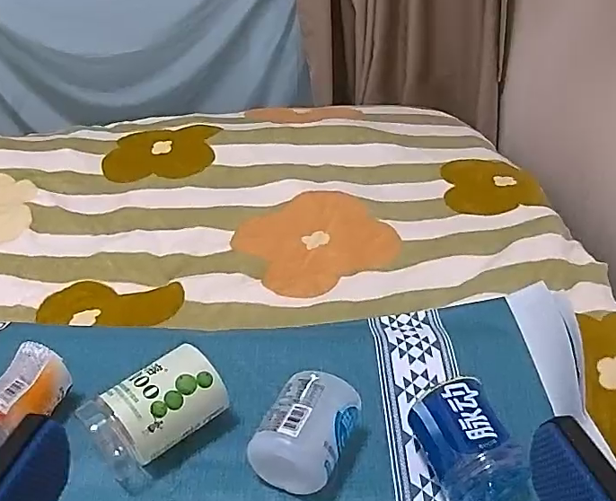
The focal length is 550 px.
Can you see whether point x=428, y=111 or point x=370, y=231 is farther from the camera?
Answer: Point x=428, y=111
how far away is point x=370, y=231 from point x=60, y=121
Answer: 45.5 inches
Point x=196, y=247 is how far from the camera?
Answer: 37.4 inches
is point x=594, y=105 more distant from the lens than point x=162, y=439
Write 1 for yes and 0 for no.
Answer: 1
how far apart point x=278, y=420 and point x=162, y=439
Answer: 3.5 inches
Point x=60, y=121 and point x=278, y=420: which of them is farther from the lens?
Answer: Point x=60, y=121
